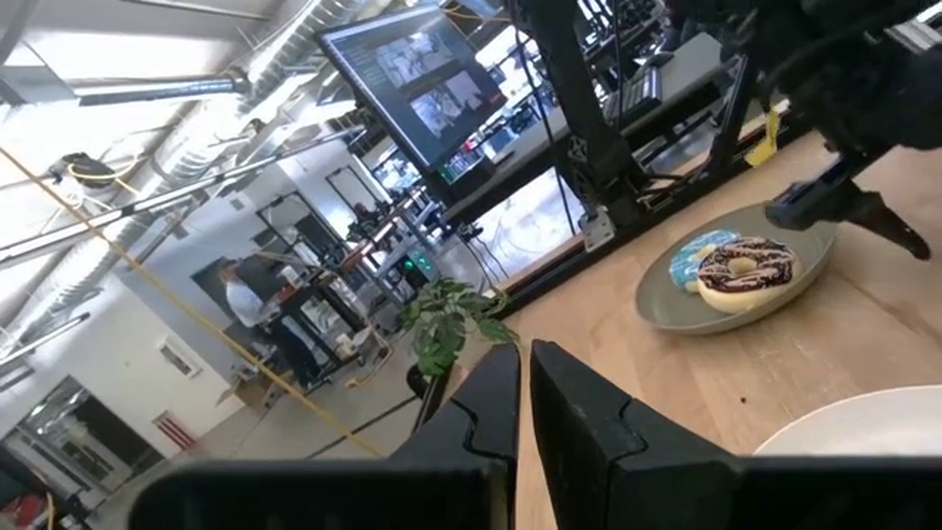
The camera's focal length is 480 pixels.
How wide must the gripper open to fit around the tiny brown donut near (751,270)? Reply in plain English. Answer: Close to 3.3 inches.
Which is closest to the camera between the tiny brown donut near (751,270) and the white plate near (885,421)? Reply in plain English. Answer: The nearer one is the white plate.
